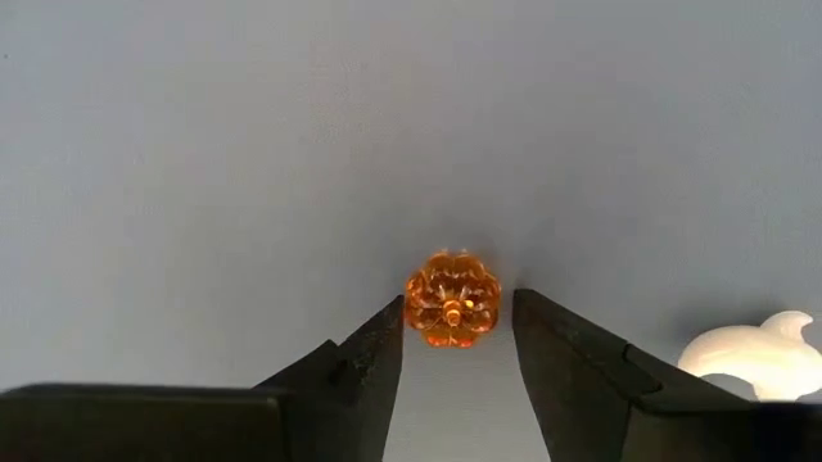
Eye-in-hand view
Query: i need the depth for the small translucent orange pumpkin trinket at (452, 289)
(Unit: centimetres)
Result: 9.5
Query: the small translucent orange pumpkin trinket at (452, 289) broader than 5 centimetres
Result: No.
